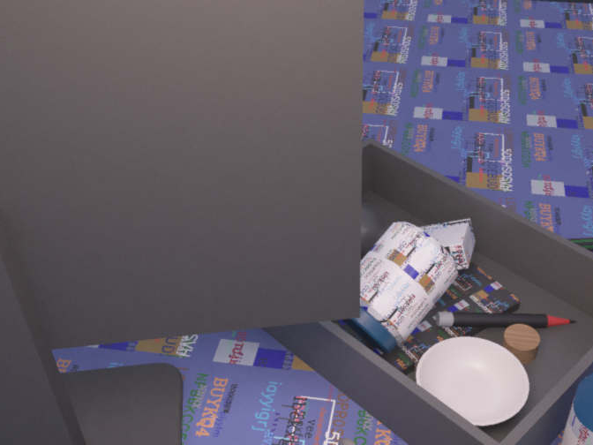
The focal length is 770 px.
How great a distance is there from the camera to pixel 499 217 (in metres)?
0.824

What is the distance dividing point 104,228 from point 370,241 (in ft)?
1.118

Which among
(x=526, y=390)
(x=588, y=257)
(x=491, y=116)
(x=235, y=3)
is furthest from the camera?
(x=491, y=116)

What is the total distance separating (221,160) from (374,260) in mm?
245

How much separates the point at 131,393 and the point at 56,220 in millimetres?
259

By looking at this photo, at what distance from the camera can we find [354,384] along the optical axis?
2.326 ft

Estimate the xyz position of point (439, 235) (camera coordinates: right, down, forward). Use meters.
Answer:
(0.154, 0.014, 0.816)

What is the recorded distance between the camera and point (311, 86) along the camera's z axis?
48.6 centimetres

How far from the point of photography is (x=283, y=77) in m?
0.479

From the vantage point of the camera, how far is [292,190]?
1.756 ft

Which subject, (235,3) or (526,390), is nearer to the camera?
(235,3)

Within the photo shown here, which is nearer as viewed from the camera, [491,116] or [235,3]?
[235,3]

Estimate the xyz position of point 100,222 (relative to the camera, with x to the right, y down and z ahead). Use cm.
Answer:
(-13.6, 0.0, 53.7)

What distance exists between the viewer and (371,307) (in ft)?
2.267

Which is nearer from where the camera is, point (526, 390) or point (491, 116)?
point (526, 390)

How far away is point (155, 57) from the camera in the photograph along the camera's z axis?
18.26 inches

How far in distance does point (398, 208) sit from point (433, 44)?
1.506 feet

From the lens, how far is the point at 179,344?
79.2 cm

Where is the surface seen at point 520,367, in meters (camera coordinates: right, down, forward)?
(0.209, 0.136, 0.710)

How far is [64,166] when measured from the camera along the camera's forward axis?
0.506 metres

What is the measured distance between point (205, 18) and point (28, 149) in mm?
145

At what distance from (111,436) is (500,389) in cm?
36.1

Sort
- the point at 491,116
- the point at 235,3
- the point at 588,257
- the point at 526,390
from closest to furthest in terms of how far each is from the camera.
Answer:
the point at 235,3
the point at 526,390
the point at 588,257
the point at 491,116
